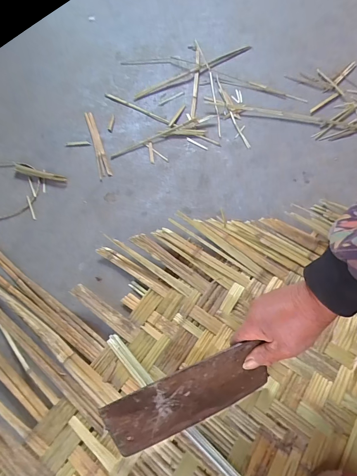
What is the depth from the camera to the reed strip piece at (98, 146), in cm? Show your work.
Edges: (90, 112), (106, 176)
Physical size parallel to the image plane: about 16.2 cm
Size in the image = sqrt((106 - 90)^2 + (176 - 112)^2) = 66 px
Focal length: about 300 px
Distance = focal length * physical size / size in the image = 300 * 16.2 / 66 = 73.6 cm
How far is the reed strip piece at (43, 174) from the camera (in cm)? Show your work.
Edges: (14, 167), (66, 182)
Physical size parallel to the image plane: about 12.3 cm
Size in the image = sqrt((66 - 14)^2 + (182 - 167)^2) = 54 px
Distance = focal length * physical size / size in the image = 300 * 12.3 / 54 = 68.3 cm
